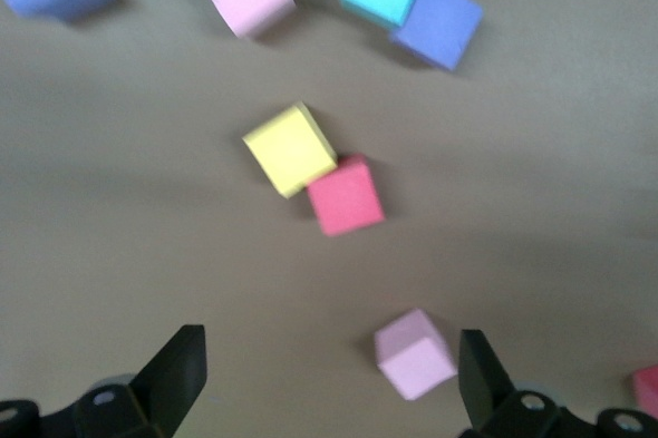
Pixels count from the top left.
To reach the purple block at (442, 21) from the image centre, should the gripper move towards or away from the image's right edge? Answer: Towards
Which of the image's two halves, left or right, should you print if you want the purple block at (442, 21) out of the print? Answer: Left
